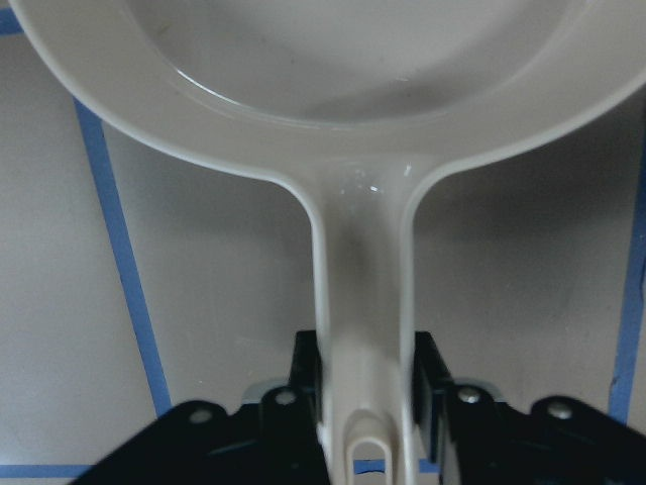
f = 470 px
camera range to pixel (36, 441) (inches): 10.6
farther target (pixel (267, 72), pixel (251, 247)): pixel (251, 247)
depth diff pixel (415, 140) - pixel (310, 403) (inches): 2.6
pixel (372, 217) observed depth (inches): 6.2
est. distance pixel (372, 217) to pixel (252, 230) (inches): 3.1
sensor-to-pixel (252, 230) distance (inches): 8.6
straight-line distance pixel (251, 247) to pixel (36, 441) (inches): 7.1
